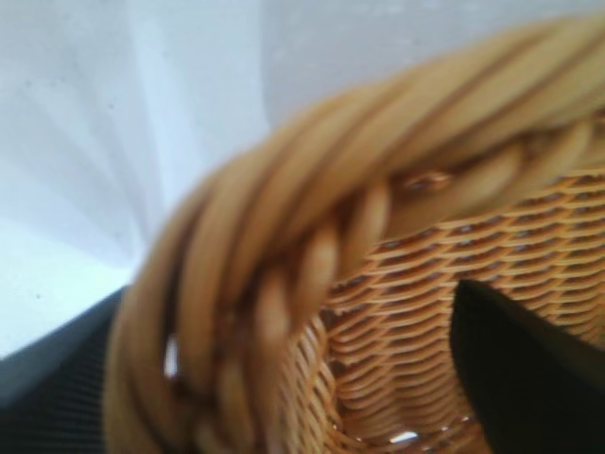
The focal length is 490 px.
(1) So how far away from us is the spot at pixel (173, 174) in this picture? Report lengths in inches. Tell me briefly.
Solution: 5.3 inches.
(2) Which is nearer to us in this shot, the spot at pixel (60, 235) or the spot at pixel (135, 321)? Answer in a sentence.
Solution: The spot at pixel (135, 321) is in front.
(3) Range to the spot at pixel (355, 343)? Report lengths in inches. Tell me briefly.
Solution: 6.3 inches or so.
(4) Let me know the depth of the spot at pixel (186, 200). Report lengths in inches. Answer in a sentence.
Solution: I'd estimate 5.5 inches.
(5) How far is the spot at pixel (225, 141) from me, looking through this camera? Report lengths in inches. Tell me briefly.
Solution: Roughly 5.3 inches from the viewpoint.
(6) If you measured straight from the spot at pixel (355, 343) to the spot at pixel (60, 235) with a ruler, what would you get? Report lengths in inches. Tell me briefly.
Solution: Looks like 3.7 inches.
